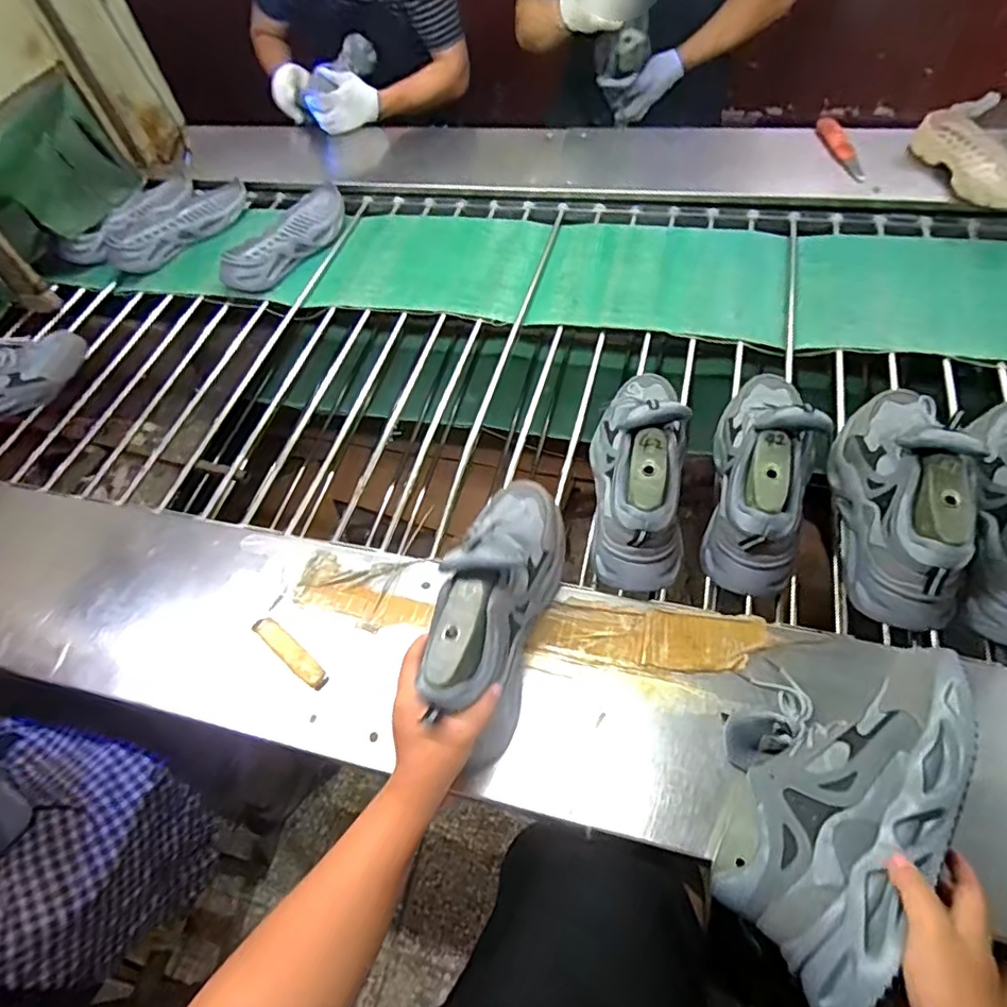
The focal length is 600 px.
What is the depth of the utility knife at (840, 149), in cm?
117.0
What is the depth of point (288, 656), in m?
0.68
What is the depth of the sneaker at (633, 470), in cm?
72.7
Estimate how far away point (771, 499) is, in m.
0.65
